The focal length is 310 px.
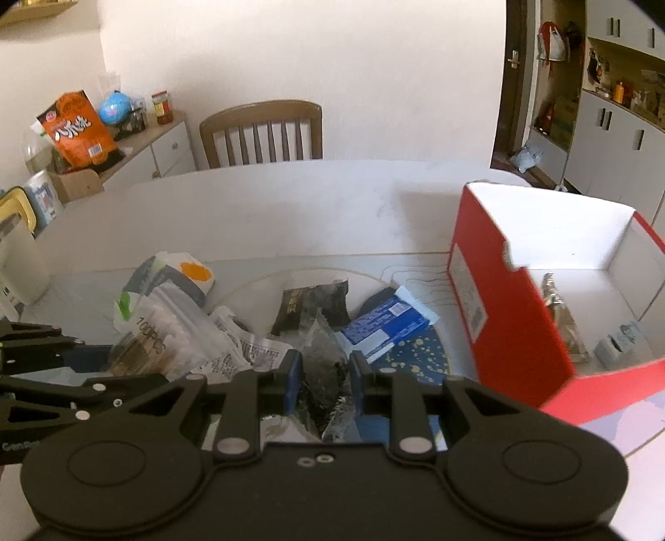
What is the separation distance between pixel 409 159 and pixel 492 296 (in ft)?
3.399

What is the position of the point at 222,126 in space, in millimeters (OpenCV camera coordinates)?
(-353, -544, 877)

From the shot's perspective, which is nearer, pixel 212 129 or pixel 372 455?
pixel 372 455

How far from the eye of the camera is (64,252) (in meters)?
0.390

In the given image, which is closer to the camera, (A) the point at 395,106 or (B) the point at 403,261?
(B) the point at 403,261

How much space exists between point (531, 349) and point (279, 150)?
3.451 feet

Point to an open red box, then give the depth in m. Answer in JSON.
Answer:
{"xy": [491, 291], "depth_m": 0.210}

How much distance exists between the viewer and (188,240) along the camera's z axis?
38.0 centimetres

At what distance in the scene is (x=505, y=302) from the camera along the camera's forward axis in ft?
0.615

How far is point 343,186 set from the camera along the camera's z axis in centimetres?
45.6

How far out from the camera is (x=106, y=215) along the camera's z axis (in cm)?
46.0

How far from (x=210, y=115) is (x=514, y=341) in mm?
1146

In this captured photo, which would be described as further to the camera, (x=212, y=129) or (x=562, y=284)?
(x=212, y=129)

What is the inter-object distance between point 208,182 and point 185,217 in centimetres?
11.4

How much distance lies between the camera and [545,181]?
1.898 m

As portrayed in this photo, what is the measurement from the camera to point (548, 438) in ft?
0.173

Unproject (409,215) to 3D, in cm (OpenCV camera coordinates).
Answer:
(10.4, -10.1, 39.6)

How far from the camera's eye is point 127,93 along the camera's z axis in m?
0.806
